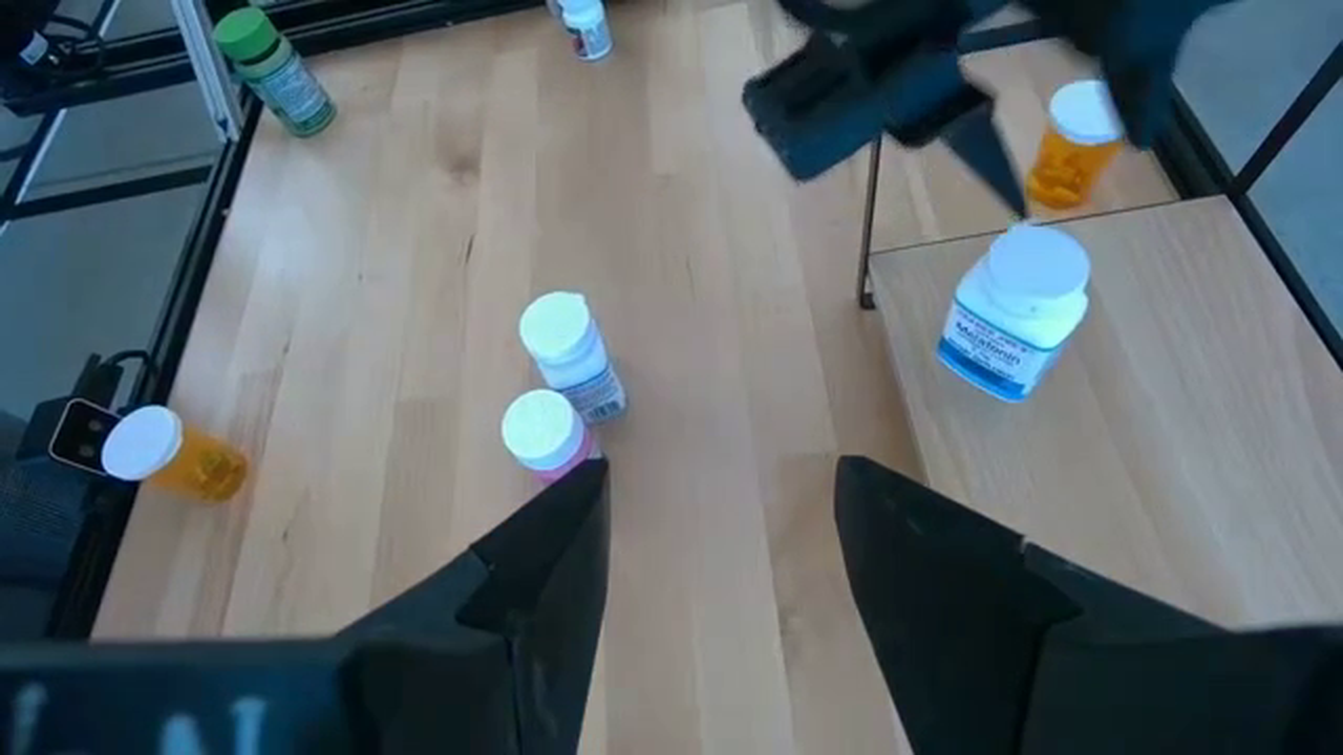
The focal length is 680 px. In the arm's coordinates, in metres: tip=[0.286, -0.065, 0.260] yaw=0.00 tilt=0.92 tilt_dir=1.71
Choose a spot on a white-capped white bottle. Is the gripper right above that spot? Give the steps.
White-capped white bottle: pixel (557, 326)
Where the gripper would land: (787, 690)
Gap right in the picture ≈ -0.103 m
Gap up in the picture ≈ 0.169 m
Picture right, in the arm's axes = (cos(yaw), sin(yaw)) = (cos(0.00), sin(0.00)) = (1.000, 0.000)
Picture up, in the arm's axes = (-sin(yaw), cos(yaw)) = (0.000, 1.000)
Move = gap right × picture right + gap up × picture up = -0.103 × (1.000, 0.000) + 0.169 × (0.000, 1.000) = (-0.103, 0.169) m
Target = tip + move = (0.286, -0.065) + (-0.103, 0.169) = (0.183, 0.104) m
Length of the move = √((-0.103)² + 0.169²) = 0.198 m
Lined up (within 0.02 m)? 0.198 ≥ 0.02, so no
